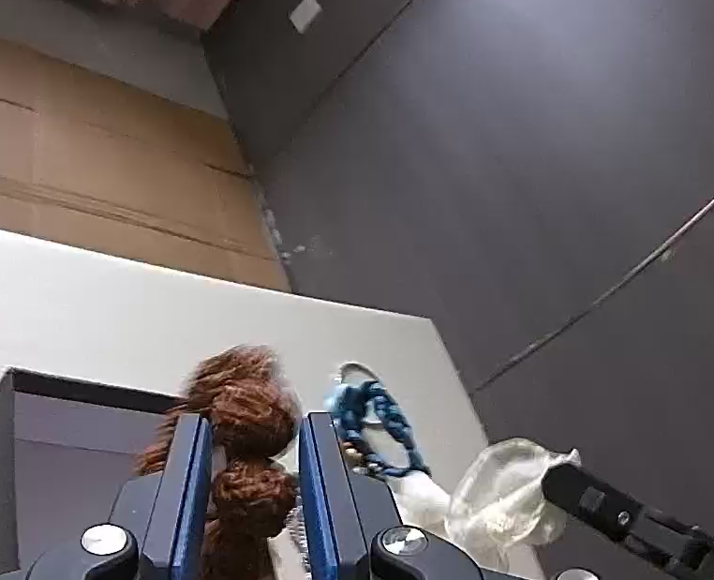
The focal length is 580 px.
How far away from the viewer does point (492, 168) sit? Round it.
95 cm
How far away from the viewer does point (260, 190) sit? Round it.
137 cm
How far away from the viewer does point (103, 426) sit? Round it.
20 cm
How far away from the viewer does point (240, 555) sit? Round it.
11 cm
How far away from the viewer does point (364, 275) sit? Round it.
110 cm
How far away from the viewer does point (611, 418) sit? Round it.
75 cm
